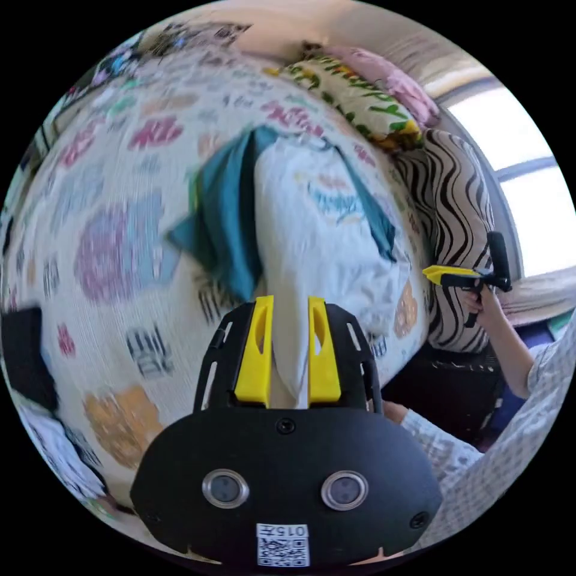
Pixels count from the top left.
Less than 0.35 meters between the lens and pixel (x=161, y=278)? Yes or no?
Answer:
Yes.
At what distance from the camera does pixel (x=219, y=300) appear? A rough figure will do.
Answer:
0.22 meters.
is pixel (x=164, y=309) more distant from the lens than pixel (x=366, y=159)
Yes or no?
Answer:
No.
